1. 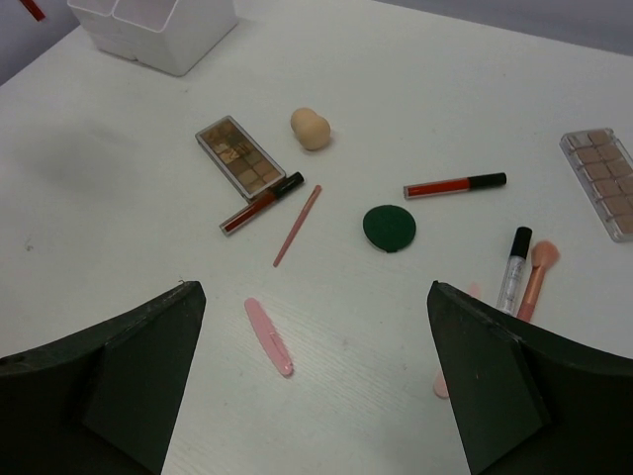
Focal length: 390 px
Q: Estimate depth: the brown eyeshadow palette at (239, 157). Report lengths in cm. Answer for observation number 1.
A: 44.9 centimetres
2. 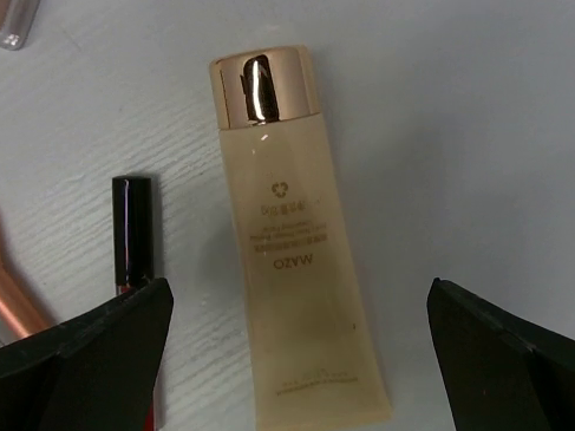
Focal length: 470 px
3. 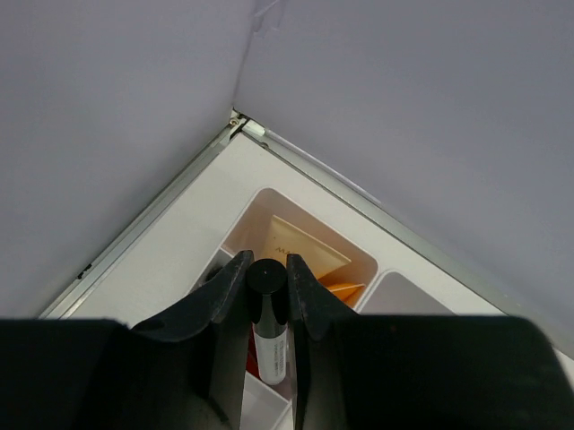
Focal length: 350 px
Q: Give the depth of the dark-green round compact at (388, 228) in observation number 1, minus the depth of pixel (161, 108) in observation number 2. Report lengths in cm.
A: 21.3 centimetres
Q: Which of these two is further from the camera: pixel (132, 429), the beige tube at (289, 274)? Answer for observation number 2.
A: The beige tube at (289, 274)
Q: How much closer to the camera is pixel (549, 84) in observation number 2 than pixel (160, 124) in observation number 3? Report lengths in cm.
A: 13.4 centimetres
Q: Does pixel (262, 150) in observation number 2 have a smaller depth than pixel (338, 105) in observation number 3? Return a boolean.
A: True
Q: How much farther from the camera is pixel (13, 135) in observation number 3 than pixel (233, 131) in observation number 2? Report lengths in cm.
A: 3.5 centimetres
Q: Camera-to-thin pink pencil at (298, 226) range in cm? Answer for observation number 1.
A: 39.9 centimetres
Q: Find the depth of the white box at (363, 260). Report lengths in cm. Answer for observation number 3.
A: 22.8 centimetres
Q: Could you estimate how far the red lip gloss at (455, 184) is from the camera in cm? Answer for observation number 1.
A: 39.5 centimetres
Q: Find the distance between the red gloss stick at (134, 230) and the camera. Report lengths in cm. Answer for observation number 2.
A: 16.3 centimetres
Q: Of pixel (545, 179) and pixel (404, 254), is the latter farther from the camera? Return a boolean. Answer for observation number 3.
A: True
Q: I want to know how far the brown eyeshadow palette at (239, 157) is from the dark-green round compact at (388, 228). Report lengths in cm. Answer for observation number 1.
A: 19.1 centimetres
